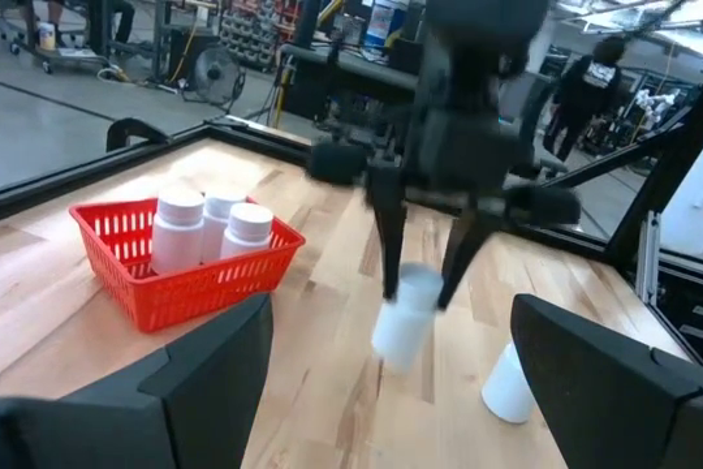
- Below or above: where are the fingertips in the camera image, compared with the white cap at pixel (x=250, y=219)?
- Below
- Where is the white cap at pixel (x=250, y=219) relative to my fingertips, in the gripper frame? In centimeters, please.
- 9.7 cm left / 4.7 cm down / 23.1 cm forward
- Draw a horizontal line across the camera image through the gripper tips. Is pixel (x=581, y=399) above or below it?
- Below
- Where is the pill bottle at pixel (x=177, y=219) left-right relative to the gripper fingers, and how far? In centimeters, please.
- 15.4 cm left
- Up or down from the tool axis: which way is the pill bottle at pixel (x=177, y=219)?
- Down
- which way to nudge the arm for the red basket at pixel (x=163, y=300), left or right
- Left
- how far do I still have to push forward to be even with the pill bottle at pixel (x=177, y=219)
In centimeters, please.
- 22.3 cm
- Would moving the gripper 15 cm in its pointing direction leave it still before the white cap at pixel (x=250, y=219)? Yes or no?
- Yes
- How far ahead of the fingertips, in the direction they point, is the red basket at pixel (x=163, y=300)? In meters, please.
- 0.163 m
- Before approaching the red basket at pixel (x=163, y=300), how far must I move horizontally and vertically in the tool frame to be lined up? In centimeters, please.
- 14.5 cm left / 8.5 cm down
